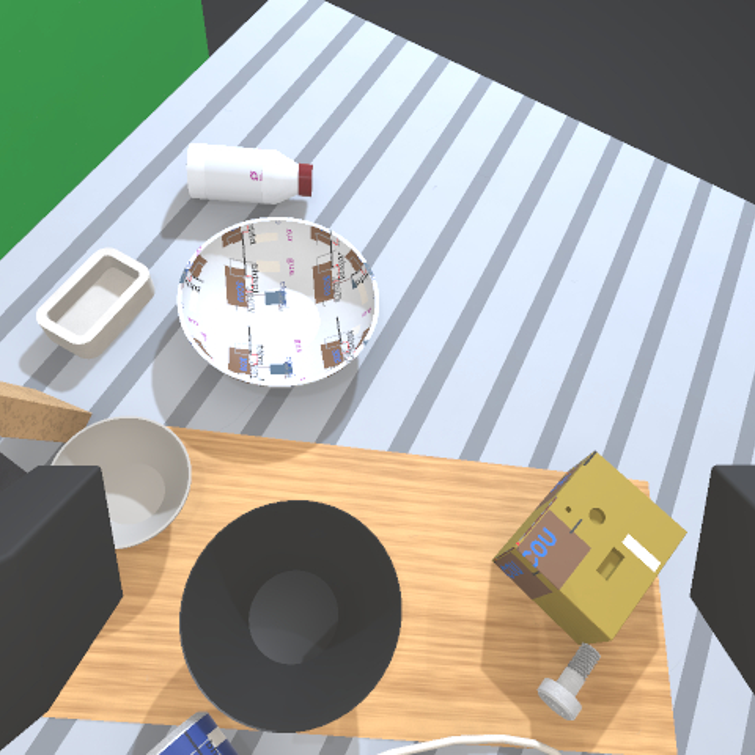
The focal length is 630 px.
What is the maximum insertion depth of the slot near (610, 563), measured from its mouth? 7 mm.
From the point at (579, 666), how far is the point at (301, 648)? 200 mm.
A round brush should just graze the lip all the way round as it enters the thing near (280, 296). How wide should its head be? 157 mm.
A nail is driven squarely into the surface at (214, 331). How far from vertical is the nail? 35°.
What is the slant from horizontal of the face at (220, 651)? 55°.
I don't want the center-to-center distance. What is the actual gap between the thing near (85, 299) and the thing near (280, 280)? 33 mm.
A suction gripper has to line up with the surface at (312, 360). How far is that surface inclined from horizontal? 32°.
